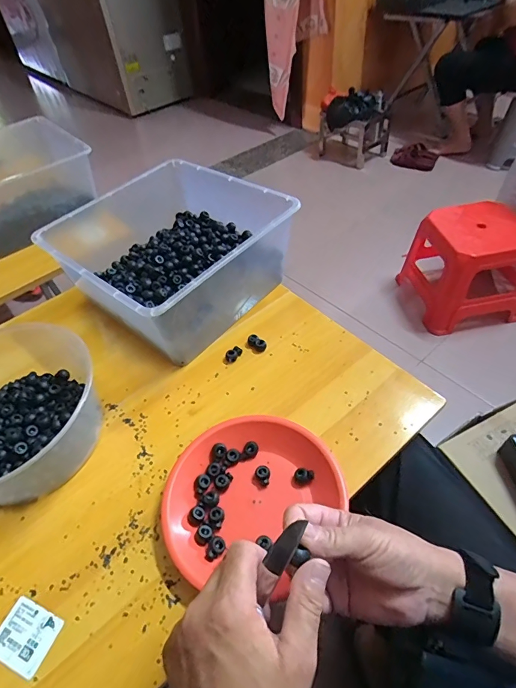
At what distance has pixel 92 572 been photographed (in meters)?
0.421

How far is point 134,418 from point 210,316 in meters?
0.184

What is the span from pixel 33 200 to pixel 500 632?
939 mm

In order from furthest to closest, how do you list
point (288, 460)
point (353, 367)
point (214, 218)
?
point (214, 218) → point (353, 367) → point (288, 460)

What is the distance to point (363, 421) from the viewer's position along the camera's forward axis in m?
0.507

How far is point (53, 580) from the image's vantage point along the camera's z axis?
0.420 meters

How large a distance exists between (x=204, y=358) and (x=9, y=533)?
0.316m

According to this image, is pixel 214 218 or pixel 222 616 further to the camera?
pixel 214 218

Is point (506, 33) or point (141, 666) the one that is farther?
point (506, 33)

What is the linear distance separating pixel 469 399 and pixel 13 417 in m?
1.008

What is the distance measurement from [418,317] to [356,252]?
0.332 m

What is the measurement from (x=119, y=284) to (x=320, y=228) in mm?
1065

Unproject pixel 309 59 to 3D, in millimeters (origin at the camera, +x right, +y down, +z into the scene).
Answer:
(225, -1246, 1739)

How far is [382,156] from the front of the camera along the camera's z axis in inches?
68.75

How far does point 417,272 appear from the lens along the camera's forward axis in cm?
119.6

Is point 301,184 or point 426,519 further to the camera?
point 301,184

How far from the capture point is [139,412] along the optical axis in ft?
1.790

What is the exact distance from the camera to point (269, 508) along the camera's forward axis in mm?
445

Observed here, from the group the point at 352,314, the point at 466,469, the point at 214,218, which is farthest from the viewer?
the point at 352,314

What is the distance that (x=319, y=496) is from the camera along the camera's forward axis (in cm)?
45.1

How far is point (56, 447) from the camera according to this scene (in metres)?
0.498

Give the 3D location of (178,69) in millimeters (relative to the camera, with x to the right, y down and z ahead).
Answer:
(-425, -1466, 2121)

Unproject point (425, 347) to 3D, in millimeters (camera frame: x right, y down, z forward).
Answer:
(488, 10, 1159)
